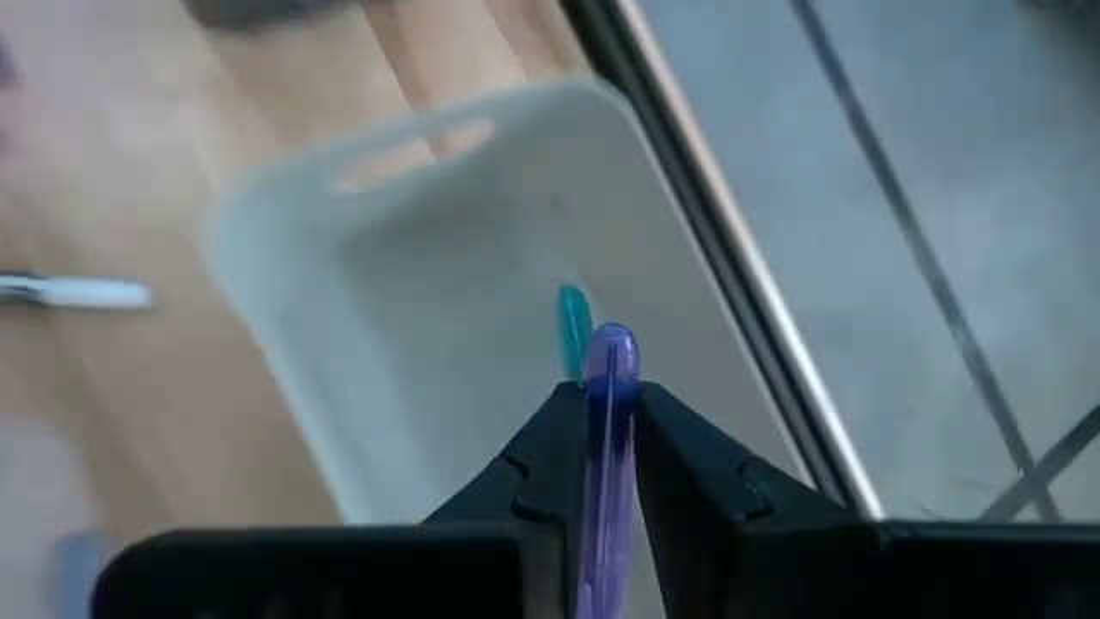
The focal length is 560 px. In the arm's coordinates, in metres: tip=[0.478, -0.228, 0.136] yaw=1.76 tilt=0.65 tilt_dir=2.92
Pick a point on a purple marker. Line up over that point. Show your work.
Purple marker: pixel (605, 439)
Where the gripper would land: (493, 422)
Error right in the image ≈ -0.004 m
Error up in the image ≈ -0.006 m
Image right, in the arm's axes = (cos(yaw), sin(yaw)) = (cos(1.76), sin(1.76)) = (-0.188, 0.982)
Image up, in the arm's axes = (-sin(yaw), cos(yaw)) = (-0.982, -0.188)
Move = error right × image right + error up × image up = -0.004 × (-0.188, 0.982) + (-0.006) × (-0.982, -0.188) = (0.007, -0.003) m
New position = tip + move = (0.478, -0.228) + (0.007, -0.003) = (0.485, -0.231) m
Distance to move = √(0.007² + (-0.003)²) = 0.008 m
Lined up already (within 0.02 m)? 0.008 < 0.02, so yes
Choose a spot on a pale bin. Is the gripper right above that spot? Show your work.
Pale bin: pixel (499, 291)
Where the gripper would land: (493, 422)
Error right in the image ≈ 0.000 m
Error up in the image ≈ 0.056 m
Image right, in the arm's axes = (cos(yaw), sin(yaw)) = (cos(1.76), sin(1.76)) = (-0.188, 0.982)
Image up, in the arm's axes = (-sin(yaw), cos(yaw)) = (-0.982, -0.188)
Move = error right × image right + error up × image up = 0.000 × (-0.188, 0.982) + 0.056 × (-0.982, -0.188) = (-0.055, -0.011) m
New position = tip + move = (0.478, -0.228) + (-0.055, -0.011) = (0.423, -0.239) m
Distance to move = √((-0.055)² + (-0.011)²) = 0.056 m
Lined up (within 0.02 m)? 0.056 ≥ 0.02, so no
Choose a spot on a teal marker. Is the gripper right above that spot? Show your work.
Teal marker: pixel (573, 327)
Where the gripper would land: (493, 422)
Error right in the image ≈ 0.032 m
Error up in the image ≈ 0.042 m
Image right, in the arm's axes = (cos(yaw), sin(yaw)) = (cos(1.76), sin(1.76)) = (-0.188, 0.982)
Image up, in the arm's axes = (-sin(yaw), cos(yaw)) = (-0.982, -0.188)
Move = error right × image right + error up × image up = 0.032 × (-0.188, 0.982) + 0.042 × (-0.982, -0.188) = (-0.047, 0.024) m
New position = tip + move = (0.478, -0.228) + (-0.047, 0.024) = (0.431, -0.204) m
Distance to move = √((-0.047)² + 0.024²) = 0.053 m
Lined up (within 0.02 m)? 0.053 ≥ 0.02, so no
